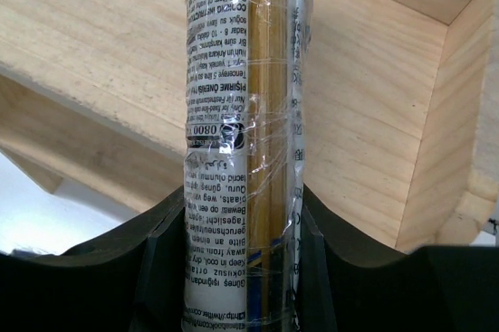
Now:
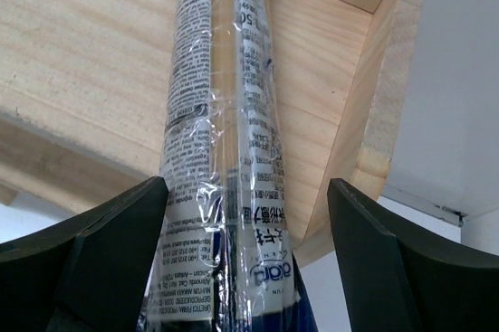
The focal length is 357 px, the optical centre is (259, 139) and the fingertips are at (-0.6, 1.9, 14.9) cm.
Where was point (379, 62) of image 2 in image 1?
[478, 81]
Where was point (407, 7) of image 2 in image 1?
out of view
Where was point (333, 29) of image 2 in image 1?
[410, 40]
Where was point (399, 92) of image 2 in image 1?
out of view
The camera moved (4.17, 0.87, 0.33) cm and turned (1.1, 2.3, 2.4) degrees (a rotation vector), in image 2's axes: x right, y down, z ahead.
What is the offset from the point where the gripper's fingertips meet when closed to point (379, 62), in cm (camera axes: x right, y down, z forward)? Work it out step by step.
In image 1: (478, 81)
Lens distortion: small
With the camera's turn undone = (478, 81) rotated by (-1.1, -2.3, -2.4) degrees = (456, 81)
Disparity in x = 456 - 379 = 77 px
Pixels from centre = 456 - 259 = 197 px
Depth = (focal length · move right - pixels from centre · move ahead) / disparity = (357 · 4.17 - 197 · 0.33) / 77 = (1488.69 - 65.01) / 77 = 1423.68 / 77 = 18.5 cm
Right of the camera = (x - centre x) · depth / focal length = (379 - 259) · 18.5 / 357 = 6.2 cm
Down from the camera = (y - centre y) · depth / focal length = (62 - 139) · 18.5 / 357 = -4.0 cm
From the fingertips = (right, down, depth) - fingertips = (6.2, -4.0, 18.5) - (-0.6, 1.9, 14.9) = (6.8, -5.9, 3.6) cm
Between the fingers? no
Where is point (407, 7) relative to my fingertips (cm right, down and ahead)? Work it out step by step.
In image 1: out of view, so can't triangulate
Estimated depth ≈ 20.2 cm
Right of the camera = (x - centre x) · depth / focal length = (407 - 259) · 20.2 / 357 = 8.4 cm
Down from the camera = (y - centre y) · depth / focal length = (7 - 139) · 20.2 / 357 = -7.5 cm
From the fingertips = (right, down, depth) - fingertips = (8.4, -7.5, 20.2) - (-0.6, 1.9, 14.9) = (9.0, -9.4, 5.3) cm
Between the fingers? no
